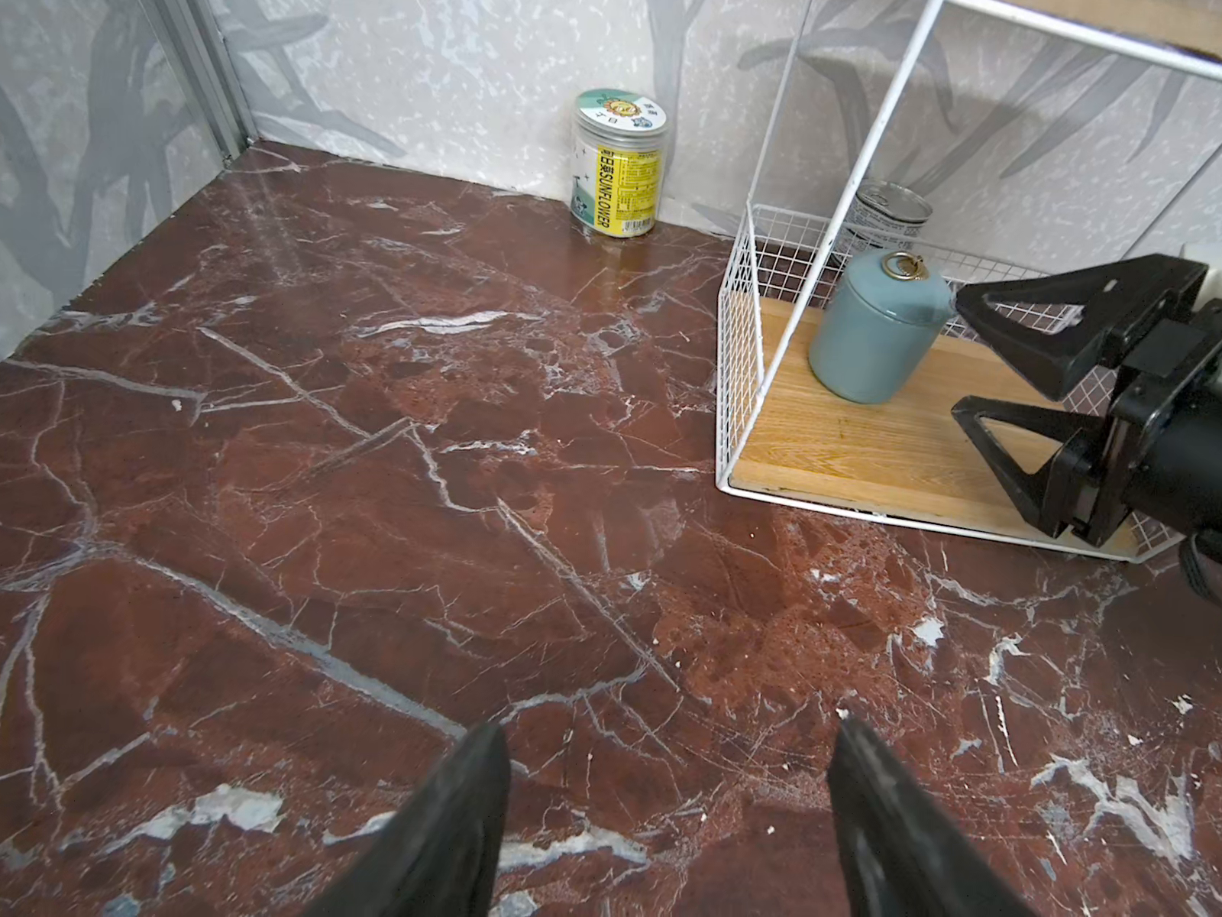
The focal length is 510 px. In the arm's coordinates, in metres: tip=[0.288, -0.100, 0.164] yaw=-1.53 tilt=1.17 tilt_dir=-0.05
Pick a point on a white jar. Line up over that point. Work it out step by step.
White jar: pixel (622, 128)
Spot straight below the gripper: (592, 837)
Offset right in the image ≈ -0.025 m (measured parallel to the ground, though from here the point appears right of the landing spot)
Offset up in the image ≈ 0.429 m
Image right, in the arm's axes = (cos(yaw), sin(yaw)) = (cos(-1.53), sin(-1.53)) = (0.041, -0.999)
Image up, in the arm's axes = (-sin(yaw), cos(yaw)) = (0.999, 0.041)
Move = offset right × image right + offset up × image up = -0.025 × (0.041, -0.999) + 0.429 × (0.999, 0.041) = (0.428, 0.043) m
New position = tip + move = (0.288, -0.100) + (0.428, 0.043) = (0.716, -0.057) m
Length of the move = √(0.428² + 0.043²) = 0.430 m
Lined up already (within 0.02 m)? 0.430 ≥ 0.02, so no
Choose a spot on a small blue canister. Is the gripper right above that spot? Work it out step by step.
Small blue canister: pixel (887, 313)
Spot straight below the gripper: (592, 837)
Offset right in the image ≈ 0.154 m
Offset up in the image ≈ 0.250 m
Image right, in the arm's axes = (cos(yaw), sin(yaw)) = (cos(-1.53), sin(-1.53)) = (0.041, -0.999)
Image up, in the arm's axes = (-sin(yaw), cos(yaw)) = (0.999, 0.041)
Move = offset right × image right + offset up × image up = 0.154 × (0.041, -0.999) + 0.250 × (0.999, 0.041) = (0.256, -0.144) m
New position = tip + move = (0.288, -0.100) + (0.256, -0.144) = (0.544, -0.244) m
Length of the move = √(0.256² + (-0.144)²) = 0.294 m
Lined up (within 0.02 m)? 0.294 ≥ 0.02, so no
